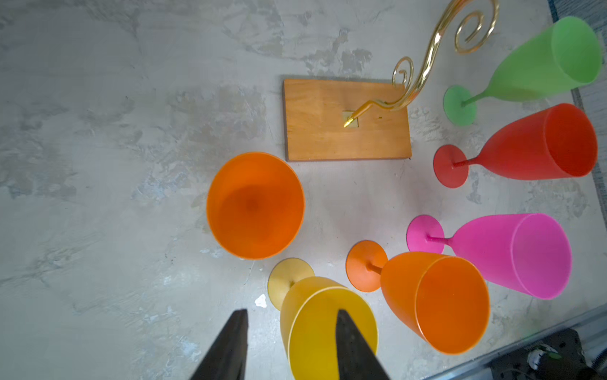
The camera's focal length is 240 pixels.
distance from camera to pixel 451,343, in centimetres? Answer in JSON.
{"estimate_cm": 24.9}
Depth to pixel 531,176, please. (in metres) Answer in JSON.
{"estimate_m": 0.330}
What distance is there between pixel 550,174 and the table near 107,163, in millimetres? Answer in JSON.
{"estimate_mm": 568}
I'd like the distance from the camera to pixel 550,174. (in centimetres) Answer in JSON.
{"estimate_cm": 31.1}
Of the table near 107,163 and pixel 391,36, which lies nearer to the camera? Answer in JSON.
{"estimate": "table near 107,163"}
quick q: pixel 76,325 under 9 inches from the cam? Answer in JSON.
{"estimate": false}
